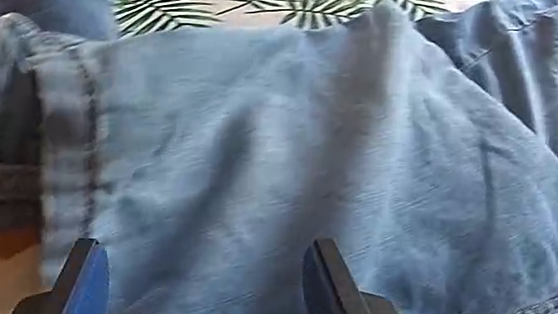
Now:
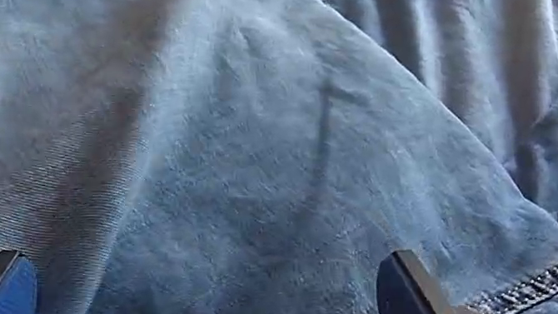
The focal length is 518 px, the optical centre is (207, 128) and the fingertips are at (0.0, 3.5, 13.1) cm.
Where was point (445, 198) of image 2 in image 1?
out of view
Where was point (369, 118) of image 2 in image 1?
[514, 166]
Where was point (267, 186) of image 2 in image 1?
[462, 212]
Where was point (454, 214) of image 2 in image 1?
out of view
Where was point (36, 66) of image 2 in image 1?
[303, 129]
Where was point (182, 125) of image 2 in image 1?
[402, 171]
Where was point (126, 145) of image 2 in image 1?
[378, 185]
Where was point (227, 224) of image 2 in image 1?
[442, 236]
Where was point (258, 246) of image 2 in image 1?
[463, 248]
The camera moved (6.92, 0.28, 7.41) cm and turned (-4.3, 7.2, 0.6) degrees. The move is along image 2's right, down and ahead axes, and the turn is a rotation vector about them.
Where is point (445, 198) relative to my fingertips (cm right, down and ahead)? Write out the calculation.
Match in image 1: out of view, so can't triangulate
Depth ≈ 16.2 cm
Right of the camera ≈ 8.1 cm
Down from the camera ≈ 2.4 cm
From the fingertips = (right, down, depth) − fingertips = (8.1, 2.4, 16.2) − (0.0, 3.5, 13.1) = (8.1, -1.1, 3.1) cm
Between the fingers? no
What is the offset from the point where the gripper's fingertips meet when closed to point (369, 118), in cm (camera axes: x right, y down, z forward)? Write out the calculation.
Match in image 1: (514, 166)
Lens distortion: too large to triangulate
Depth ≈ 17.8 cm
Right of the camera ≈ 5.8 cm
Down from the camera ≈ -0.4 cm
From the fingertips = (right, down, depth) − fingertips = (5.8, -0.4, 17.8) − (0.0, 3.5, 13.1) = (5.8, -3.9, 4.7) cm
Between the fingers? no
